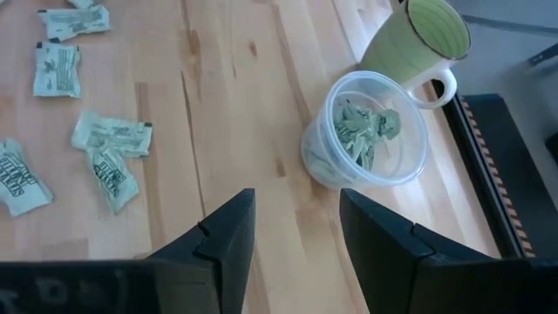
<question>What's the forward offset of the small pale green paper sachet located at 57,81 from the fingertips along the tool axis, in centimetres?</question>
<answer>15.0</answer>
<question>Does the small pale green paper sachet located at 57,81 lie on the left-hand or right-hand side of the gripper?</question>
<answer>left</answer>
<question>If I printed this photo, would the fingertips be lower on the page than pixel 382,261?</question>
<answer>no</answer>
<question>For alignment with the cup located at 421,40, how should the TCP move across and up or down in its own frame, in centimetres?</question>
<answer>12.9 to the right, then 6.4 up</answer>
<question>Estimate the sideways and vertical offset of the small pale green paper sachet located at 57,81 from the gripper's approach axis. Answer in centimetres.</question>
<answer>19.8 to the left, then 3.0 up</answer>
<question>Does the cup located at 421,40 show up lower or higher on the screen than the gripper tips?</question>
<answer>higher</answer>
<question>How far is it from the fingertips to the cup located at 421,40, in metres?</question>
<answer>0.248</answer>
